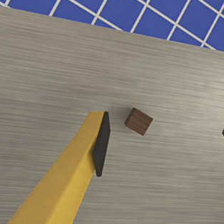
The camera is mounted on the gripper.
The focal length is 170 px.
Is the surface at [8, 124] nearer the camera than the block at [138, 121], or is it the reverse?
Answer: the block at [138, 121]
Tell me the distance from the viewpoint to the surface at [118, 36]. Answer in centimeters.
Answer: 19.1 centimeters
At what distance from the camera does the surface at [11, 38] appear, in centimeters?
Answer: 19.3 centimeters
